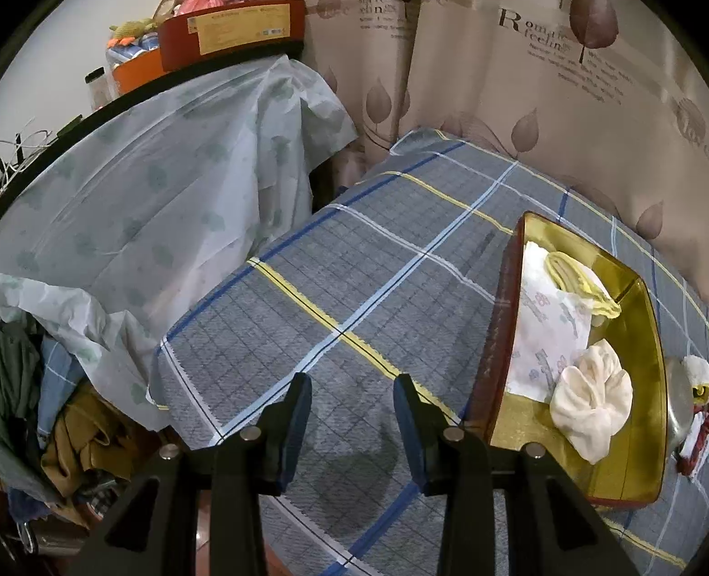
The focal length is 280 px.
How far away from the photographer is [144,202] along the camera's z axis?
1.438 ft

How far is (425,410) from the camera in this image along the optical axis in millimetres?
88

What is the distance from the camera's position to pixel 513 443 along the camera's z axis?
14.5cm

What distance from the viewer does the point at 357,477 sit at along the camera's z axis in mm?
134

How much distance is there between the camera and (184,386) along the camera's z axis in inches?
6.56

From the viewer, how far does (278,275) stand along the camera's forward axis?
0.23 meters

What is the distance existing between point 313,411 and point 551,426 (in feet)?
0.57

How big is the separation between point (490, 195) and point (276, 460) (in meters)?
0.38

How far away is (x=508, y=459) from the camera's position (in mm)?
64

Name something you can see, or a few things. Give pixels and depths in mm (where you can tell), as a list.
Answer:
- curtain (559, 83)
- covered table (152, 183): 433 mm
- gold box (646, 311)
- yellow cloth (578, 279): 184 mm
- printed white cloth (545, 323): 176 mm

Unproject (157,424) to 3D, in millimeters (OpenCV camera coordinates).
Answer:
(-482, 326, 492)

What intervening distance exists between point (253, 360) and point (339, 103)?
66.7 cm

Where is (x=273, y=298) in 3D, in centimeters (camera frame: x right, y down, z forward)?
(-6.5, 0.8, 21.8)

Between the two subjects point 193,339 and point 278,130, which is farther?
point 278,130

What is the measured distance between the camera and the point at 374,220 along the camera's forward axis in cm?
28.2

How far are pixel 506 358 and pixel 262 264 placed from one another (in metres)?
0.21

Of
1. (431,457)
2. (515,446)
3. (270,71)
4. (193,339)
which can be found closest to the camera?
(431,457)

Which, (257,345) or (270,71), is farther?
(270,71)
